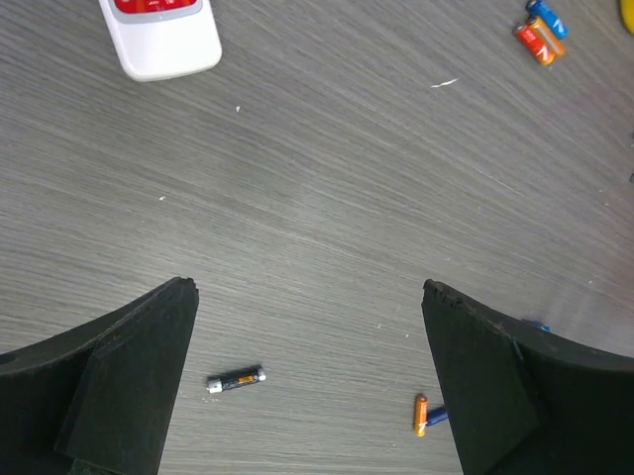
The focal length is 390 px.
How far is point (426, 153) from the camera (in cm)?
30.4
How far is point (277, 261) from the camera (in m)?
0.281
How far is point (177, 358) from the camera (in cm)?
12.8
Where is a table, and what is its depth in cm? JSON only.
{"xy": [327, 198], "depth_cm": 28.2}
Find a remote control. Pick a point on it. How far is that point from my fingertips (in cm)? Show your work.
Where the fingertips would meet: at (309, 287), depth: about 14.9 cm
Remote control: at (158, 35), depth: about 20.1 cm
Ahead = object depth - fingertip depth = 20.1 - 14.9 = 5.2 cm
Right of the fingertips: about -8.0 cm
Down from the fingertips: about -12.5 cm
Straight-line distance = sqrt(ahead^2 + right^2 + down^2) = sqrt(5.2^2 + (-8.0)^2 + (-12.5)^2) = 15.7 cm
